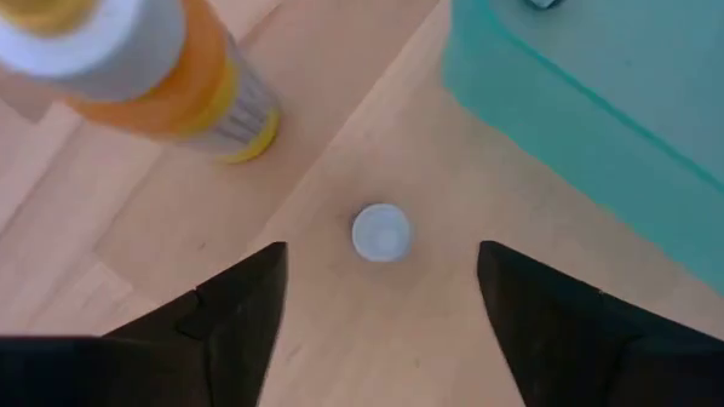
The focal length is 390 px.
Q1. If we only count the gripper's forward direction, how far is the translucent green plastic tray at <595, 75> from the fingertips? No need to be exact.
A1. About 6 centimetres, forward only.

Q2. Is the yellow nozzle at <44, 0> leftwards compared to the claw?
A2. Yes.

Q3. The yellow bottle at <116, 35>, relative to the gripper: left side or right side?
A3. Left, as far as I can tell.

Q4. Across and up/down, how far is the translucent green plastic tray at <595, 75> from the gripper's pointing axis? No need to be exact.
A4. It's 8 centimetres right and 5 centimetres up.

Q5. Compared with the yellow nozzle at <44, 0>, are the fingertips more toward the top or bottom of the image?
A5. The fingertips are nearer the bottom of the image than the yellow nozzle at <44, 0>.

